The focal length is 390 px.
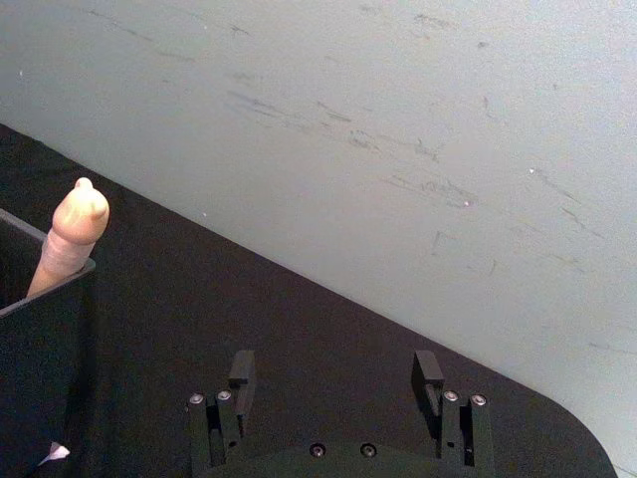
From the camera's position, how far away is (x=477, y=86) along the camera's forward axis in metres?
0.343

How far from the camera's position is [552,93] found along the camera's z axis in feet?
1.078

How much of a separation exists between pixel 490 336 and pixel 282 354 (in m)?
0.234

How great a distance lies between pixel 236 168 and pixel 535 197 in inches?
12.04

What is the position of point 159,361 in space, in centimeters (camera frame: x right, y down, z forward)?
(-11.6, 9.1, 29.0)

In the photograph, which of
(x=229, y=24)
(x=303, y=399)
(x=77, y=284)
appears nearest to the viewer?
(x=77, y=284)

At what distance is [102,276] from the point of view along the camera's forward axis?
33.8cm

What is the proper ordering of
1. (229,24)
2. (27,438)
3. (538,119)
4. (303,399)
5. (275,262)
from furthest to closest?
(275,262), (229,24), (538,119), (303,399), (27,438)

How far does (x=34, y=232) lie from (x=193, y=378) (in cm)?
16.4

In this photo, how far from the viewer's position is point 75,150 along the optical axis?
497 millimetres

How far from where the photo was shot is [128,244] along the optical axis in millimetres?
385

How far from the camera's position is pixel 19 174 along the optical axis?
0.420 meters

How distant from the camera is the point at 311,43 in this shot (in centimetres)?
37.1

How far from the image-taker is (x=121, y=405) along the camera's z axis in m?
0.257

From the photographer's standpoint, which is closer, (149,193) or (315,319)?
(315,319)

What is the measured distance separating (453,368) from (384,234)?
6.02 inches

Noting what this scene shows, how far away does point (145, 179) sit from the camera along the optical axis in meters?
0.480

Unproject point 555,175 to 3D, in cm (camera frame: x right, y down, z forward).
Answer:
(21.5, -5.7, 34.9)

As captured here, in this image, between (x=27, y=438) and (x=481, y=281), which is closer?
(x=27, y=438)

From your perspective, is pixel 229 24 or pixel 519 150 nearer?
pixel 519 150

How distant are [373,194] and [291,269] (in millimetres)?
134

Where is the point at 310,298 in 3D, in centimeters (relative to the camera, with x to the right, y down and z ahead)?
(-0.7, 6.3, 41.7)

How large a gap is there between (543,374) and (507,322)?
0.075m
